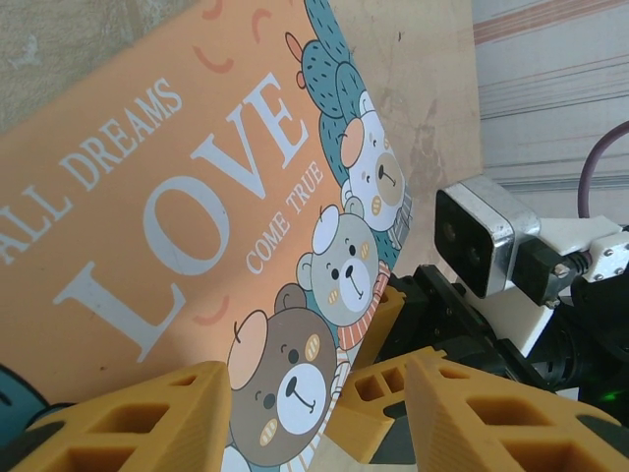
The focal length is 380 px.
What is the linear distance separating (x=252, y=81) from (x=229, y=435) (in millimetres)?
98

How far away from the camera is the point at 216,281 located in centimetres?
10.0

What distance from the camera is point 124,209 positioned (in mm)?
81

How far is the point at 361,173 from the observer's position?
153 mm

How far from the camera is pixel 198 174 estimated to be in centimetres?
9.5

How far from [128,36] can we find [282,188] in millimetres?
97

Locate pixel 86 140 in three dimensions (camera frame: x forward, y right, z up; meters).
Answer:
(0.075, -0.044, 0.018)

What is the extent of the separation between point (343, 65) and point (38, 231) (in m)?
0.113

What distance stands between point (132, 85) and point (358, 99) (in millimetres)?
91

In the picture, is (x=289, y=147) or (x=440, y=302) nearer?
(x=289, y=147)

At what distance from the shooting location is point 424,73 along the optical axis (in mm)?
372

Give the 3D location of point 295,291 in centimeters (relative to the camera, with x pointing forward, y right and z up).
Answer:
(12.4, -0.5, -1.9)

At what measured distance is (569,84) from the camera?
0.499m

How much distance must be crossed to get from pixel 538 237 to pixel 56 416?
161 mm

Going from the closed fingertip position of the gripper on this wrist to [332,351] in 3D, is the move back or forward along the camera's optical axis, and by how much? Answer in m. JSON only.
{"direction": "forward", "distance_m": 0.046}

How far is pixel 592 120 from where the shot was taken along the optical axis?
1.635 ft

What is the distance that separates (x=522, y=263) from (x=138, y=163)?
14.2cm

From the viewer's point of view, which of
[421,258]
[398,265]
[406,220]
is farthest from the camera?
[421,258]

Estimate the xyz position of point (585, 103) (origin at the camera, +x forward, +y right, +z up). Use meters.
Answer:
(0.497, 0.360, 0.170)

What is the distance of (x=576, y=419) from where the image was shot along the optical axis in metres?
0.061

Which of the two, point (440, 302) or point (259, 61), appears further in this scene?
point (440, 302)

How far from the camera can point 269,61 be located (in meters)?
0.113

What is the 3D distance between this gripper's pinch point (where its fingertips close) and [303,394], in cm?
3.9

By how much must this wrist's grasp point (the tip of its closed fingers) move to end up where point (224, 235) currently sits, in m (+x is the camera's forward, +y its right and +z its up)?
(0.008, -0.024, 0.034)

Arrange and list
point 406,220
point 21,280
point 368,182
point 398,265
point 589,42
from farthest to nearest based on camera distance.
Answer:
point 589,42 → point 398,265 → point 406,220 → point 368,182 → point 21,280

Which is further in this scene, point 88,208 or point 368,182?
point 368,182

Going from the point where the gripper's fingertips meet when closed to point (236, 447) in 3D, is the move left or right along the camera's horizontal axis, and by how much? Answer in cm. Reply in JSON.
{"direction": "left", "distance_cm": 2.1}
